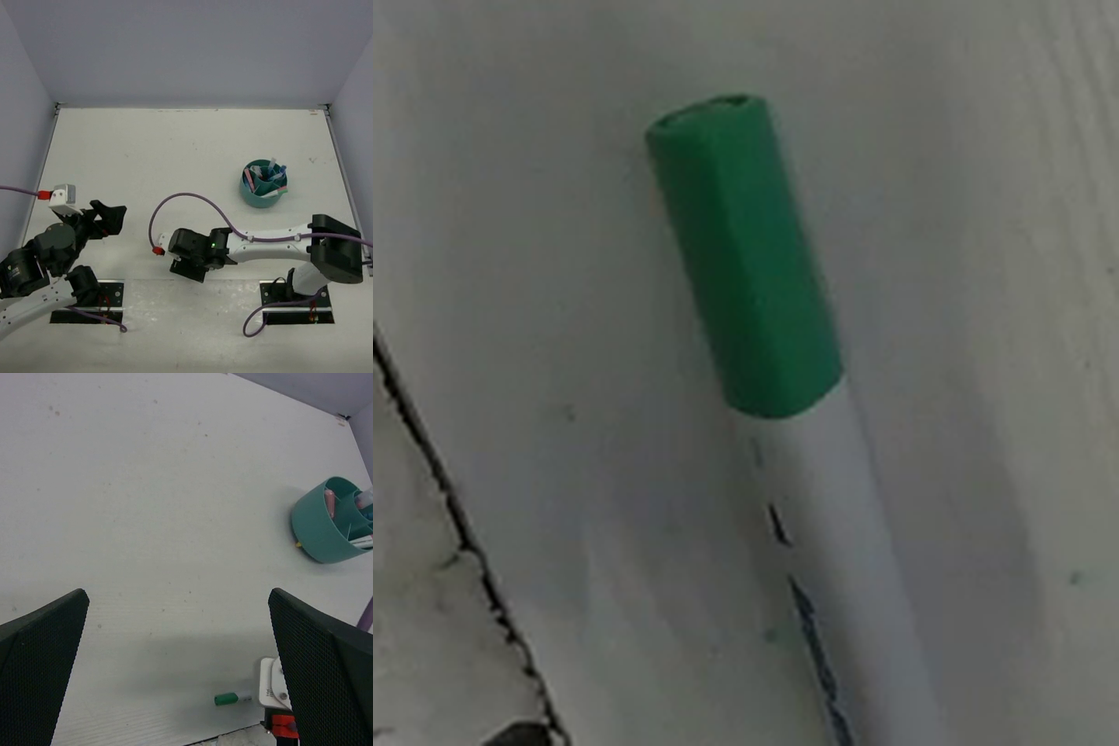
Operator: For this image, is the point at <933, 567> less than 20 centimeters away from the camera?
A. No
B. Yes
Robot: B.
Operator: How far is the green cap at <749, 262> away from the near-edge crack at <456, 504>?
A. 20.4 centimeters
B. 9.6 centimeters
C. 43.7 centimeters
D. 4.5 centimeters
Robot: D.
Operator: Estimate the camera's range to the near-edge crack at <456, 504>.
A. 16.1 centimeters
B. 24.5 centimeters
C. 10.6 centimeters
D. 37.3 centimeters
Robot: A.
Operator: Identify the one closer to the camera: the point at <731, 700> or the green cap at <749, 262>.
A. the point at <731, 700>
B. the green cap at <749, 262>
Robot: B.
